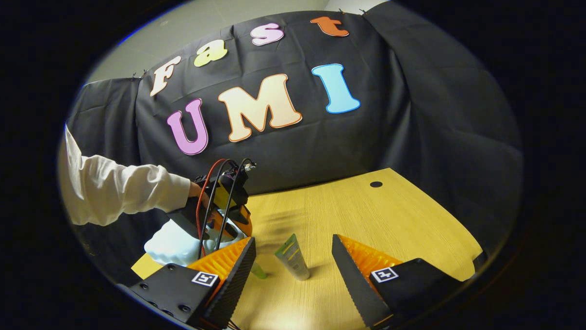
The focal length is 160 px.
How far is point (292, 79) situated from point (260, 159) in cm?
46.0

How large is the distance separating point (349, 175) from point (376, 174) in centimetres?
13.7

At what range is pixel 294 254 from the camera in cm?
22.6

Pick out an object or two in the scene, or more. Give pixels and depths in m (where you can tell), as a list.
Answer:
- skin care tube (292, 256): 0.222 m
- white sleeve (122, 188)

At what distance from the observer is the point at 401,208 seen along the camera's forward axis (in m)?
0.40

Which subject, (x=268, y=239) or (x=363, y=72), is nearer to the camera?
(x=268, y=239)

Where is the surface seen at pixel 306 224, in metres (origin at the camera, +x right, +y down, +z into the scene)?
(0.045, 0.224, 0.480)

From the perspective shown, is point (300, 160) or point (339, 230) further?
point (300, 160)

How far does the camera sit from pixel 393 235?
0.32 meters

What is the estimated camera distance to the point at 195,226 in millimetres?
205

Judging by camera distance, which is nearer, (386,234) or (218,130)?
(386,234)

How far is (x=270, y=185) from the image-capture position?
76.7 centimetres

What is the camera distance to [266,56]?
0.59 metres

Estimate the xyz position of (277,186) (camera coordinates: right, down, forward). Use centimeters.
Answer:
(-7.7, 12.3, 76.7)

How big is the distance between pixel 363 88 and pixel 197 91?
0.85 metres

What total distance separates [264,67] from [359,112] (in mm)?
518

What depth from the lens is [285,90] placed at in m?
0.63

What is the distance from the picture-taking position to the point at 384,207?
1.449 feet
